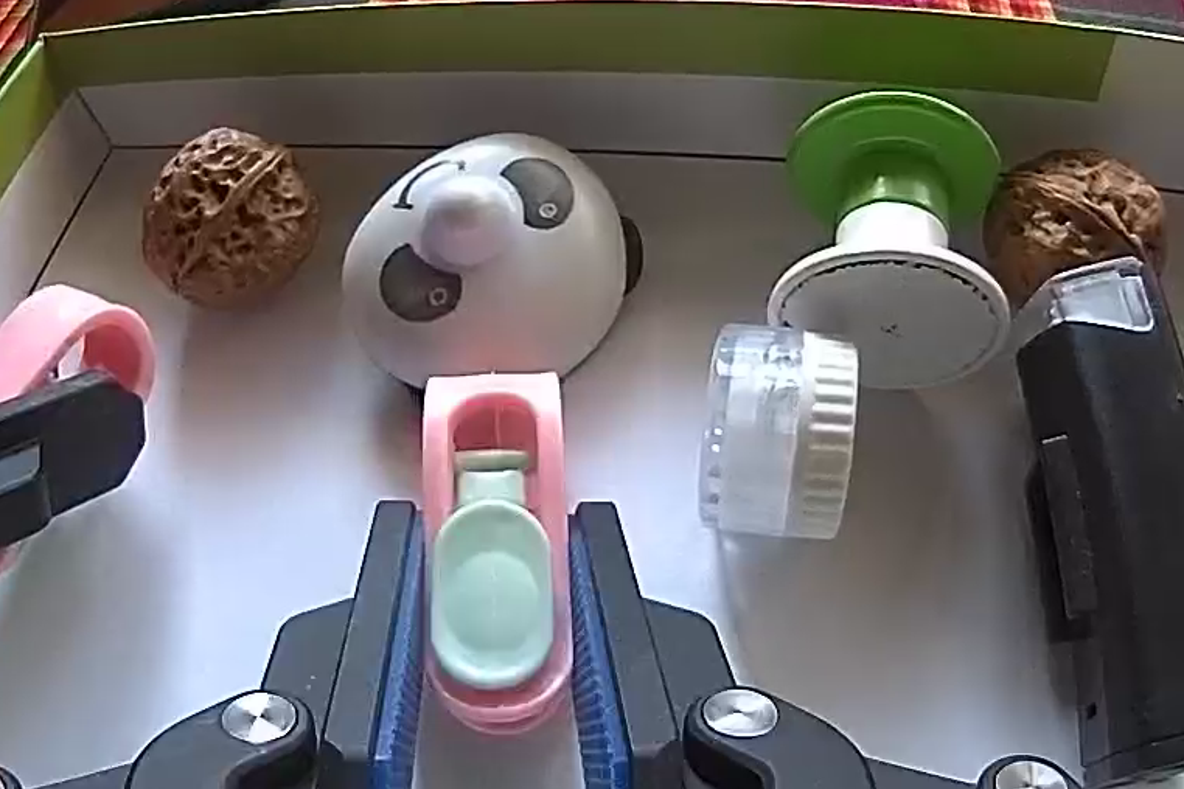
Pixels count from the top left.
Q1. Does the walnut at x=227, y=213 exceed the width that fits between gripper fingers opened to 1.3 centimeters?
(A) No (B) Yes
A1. B

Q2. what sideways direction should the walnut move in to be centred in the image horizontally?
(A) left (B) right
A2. B

